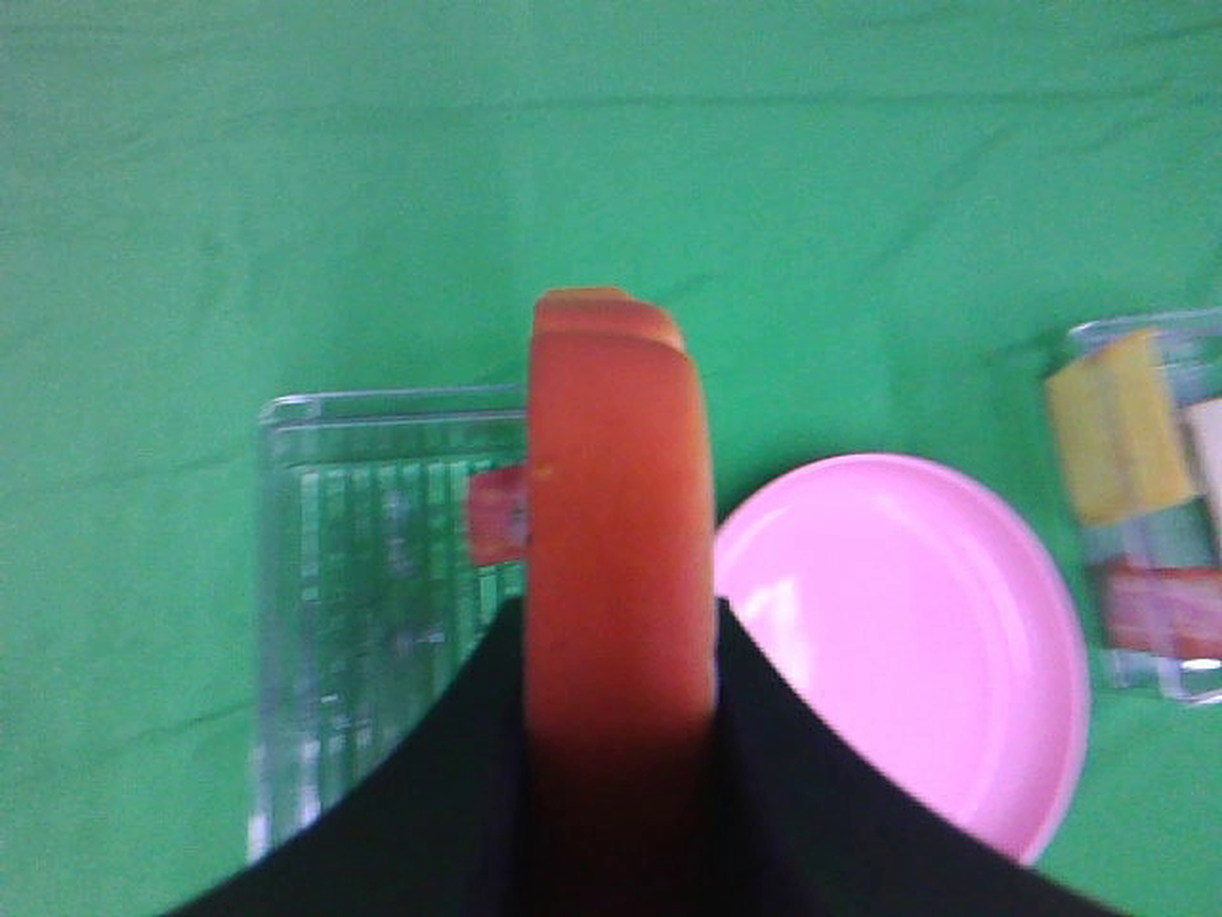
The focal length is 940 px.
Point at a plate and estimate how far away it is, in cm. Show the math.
Position in the image: (902, 597)
Endpoints: (772, 484), (1082, 762)
Size in the image = sqrt((1082 - 772)**2 + (762 - 484)**2) = 416 px
Real size ~ 19.8 cm
Depth = focal length * real size / size in the image = 940 * 19.8 / 416 = 44.7 cm
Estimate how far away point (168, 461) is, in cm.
39.9
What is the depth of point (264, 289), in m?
0.43
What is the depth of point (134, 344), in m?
0.41
